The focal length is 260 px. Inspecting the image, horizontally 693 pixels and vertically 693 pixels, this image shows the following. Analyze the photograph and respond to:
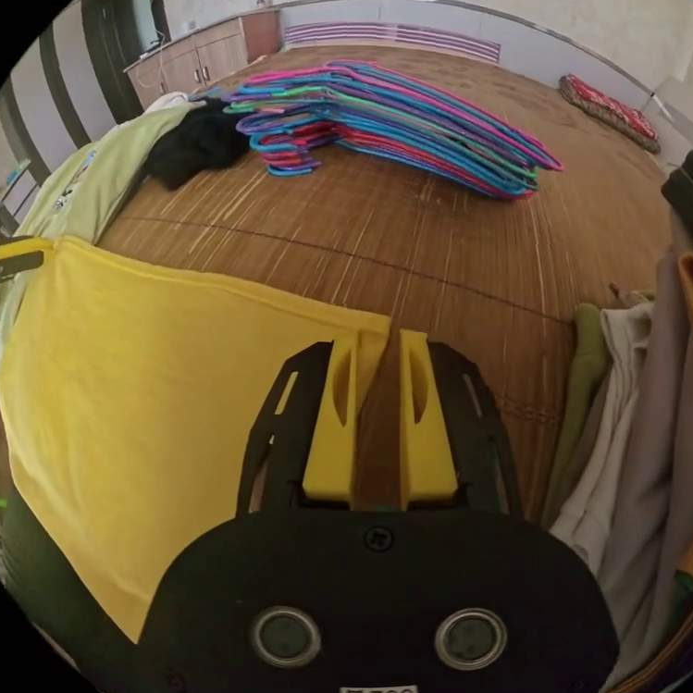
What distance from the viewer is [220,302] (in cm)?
24.8

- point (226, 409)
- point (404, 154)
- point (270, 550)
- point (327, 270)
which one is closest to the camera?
point (270, 550)

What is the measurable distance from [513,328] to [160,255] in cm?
43.0

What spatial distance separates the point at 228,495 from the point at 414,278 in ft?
0.853

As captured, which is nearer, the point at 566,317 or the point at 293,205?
the point at 566,317

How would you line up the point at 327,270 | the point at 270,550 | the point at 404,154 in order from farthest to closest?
the point at 404,154
the point at 327,270
the point at 270,550

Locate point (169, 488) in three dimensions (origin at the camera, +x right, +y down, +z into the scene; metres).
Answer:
(-0.162, 0.126, 0.185)

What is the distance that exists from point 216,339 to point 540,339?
32.1cm

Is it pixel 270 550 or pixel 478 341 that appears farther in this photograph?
pixel 478 341

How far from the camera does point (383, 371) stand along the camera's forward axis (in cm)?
21.3

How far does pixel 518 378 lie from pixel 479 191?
0.887 feet

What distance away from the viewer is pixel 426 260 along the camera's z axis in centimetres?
25.3

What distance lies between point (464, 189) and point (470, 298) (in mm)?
191

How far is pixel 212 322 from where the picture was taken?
241mm

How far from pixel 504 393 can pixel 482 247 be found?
6.67 inches

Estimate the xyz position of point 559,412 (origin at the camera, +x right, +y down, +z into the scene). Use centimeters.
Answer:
(19.7, 6.5, 18.6)

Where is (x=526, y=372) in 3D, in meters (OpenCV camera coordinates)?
(0.167, 0.026, 0.203)

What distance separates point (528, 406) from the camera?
191mm

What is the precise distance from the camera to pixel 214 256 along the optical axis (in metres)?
0.273

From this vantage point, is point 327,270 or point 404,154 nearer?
point 327,270

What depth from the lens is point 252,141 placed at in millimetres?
278

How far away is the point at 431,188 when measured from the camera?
300 mm

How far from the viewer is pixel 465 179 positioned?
277mm
